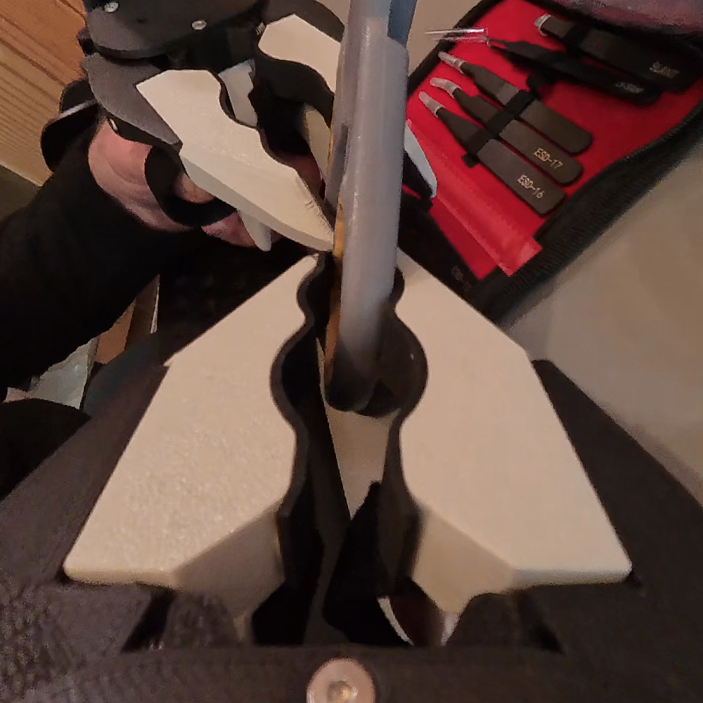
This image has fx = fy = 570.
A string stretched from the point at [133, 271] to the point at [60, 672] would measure 0.35 m.
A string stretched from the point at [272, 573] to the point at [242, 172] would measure 0.13 m.
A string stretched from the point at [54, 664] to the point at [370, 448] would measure 0.18 m.
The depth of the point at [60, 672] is 0.06 m.
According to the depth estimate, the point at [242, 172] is 0.17 m from the camera.
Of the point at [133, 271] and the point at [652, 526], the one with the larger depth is the point at [133, 271].
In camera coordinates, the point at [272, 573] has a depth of 0.07 m.
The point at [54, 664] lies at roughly 0.06 m from the camera.
